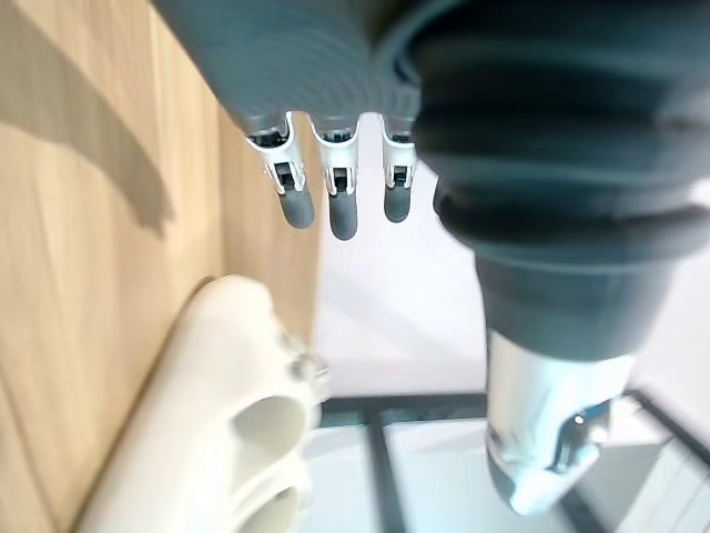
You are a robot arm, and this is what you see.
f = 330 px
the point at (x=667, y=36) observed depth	37 millimeters
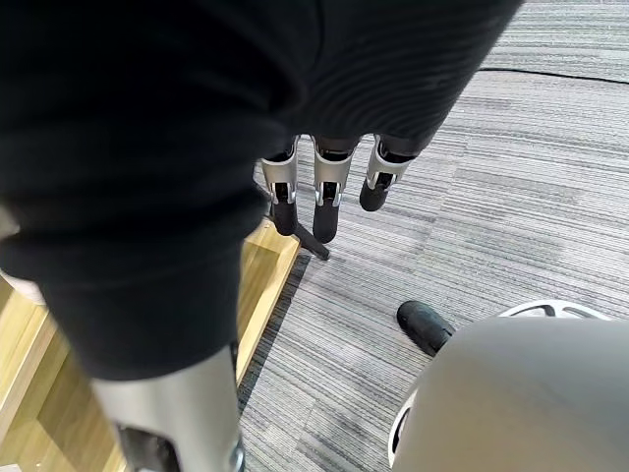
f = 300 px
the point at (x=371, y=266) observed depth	618 millimeters
